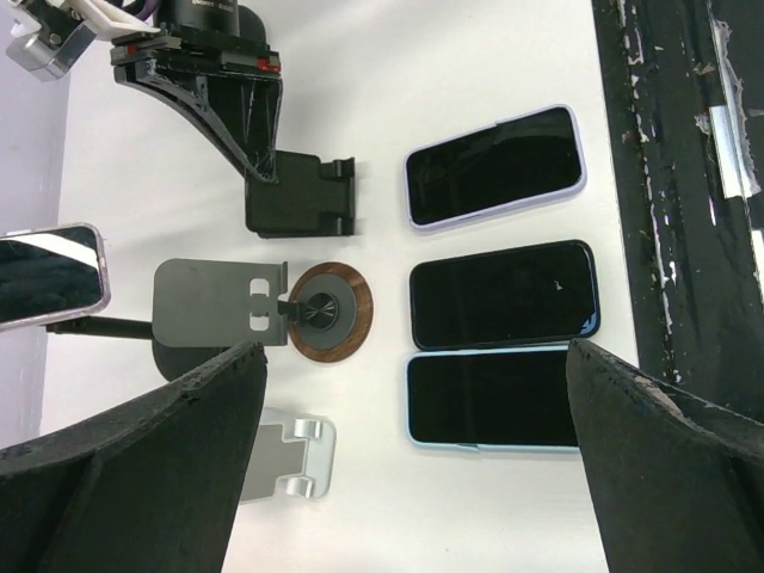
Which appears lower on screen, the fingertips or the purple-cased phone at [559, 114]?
the fingertips
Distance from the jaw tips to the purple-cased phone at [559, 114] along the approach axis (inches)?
~11.4 in
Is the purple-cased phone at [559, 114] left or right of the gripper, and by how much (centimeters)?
11.4 cm right
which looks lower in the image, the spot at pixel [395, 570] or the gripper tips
the spot at pixel [395, 570]
